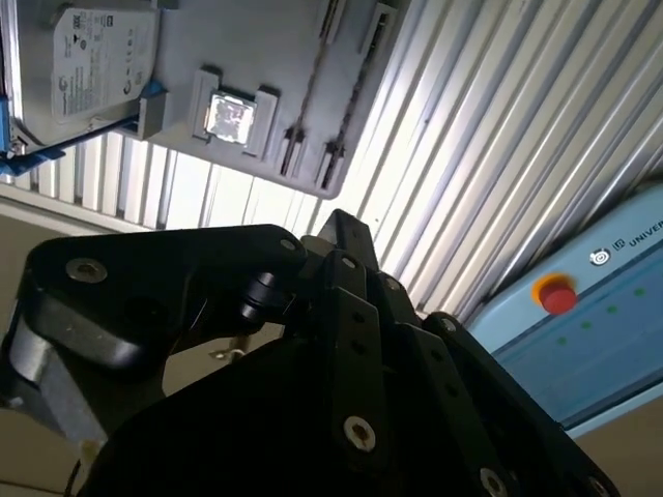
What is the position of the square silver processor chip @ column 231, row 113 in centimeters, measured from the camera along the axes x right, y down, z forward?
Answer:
(-7.9, -10.7, 32.6)
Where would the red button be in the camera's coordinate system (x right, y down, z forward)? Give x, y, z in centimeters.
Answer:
(20.3, 4.5, 36.4)
